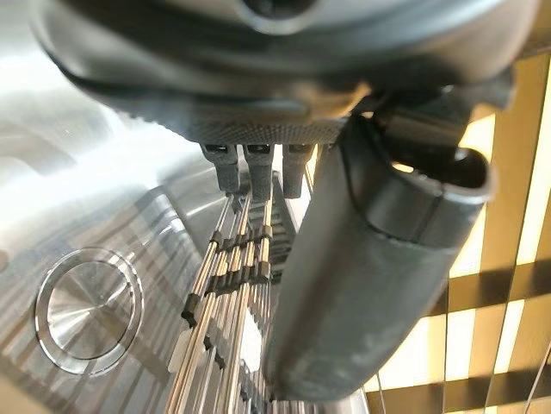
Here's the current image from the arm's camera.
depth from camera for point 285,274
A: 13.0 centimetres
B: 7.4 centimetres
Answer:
B: 7.4 centimetres
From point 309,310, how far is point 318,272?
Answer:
1.1 centimetres
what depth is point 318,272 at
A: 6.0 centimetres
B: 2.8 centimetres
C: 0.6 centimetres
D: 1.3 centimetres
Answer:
A: 6.0 centimetres
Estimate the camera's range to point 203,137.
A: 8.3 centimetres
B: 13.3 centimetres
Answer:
A: 8.3 centimetres
